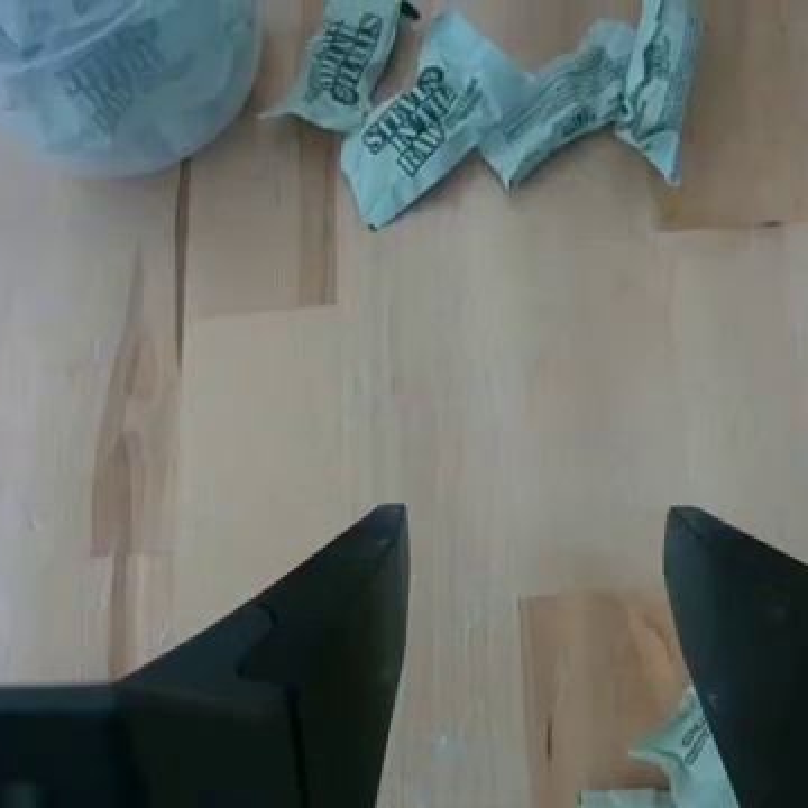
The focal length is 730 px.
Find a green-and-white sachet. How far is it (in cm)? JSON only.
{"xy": [573, 104], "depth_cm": 19.9}
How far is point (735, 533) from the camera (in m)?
0.095
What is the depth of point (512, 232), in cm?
20.0
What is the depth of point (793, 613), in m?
0.072
